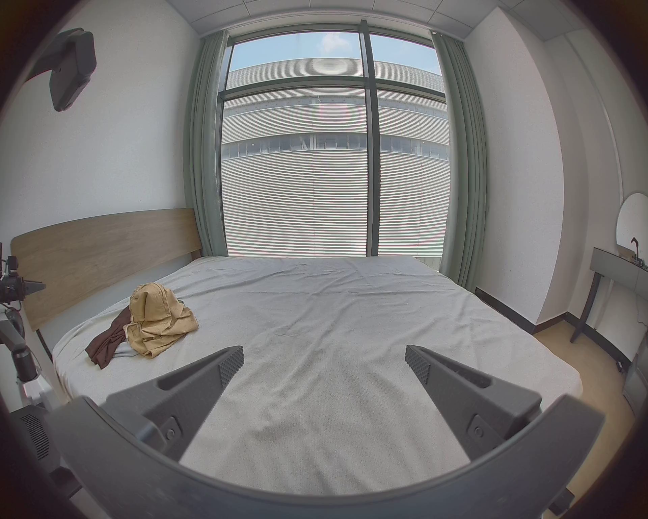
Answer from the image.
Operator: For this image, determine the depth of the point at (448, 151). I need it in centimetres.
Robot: 127.6cm.
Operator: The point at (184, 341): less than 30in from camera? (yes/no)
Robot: Yes.
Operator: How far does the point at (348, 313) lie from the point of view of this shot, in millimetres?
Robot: 658mm.
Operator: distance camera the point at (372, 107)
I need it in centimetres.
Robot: 117.4cm.
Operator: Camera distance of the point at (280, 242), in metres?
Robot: 1.601m.
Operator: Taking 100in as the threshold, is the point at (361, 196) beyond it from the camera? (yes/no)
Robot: No.
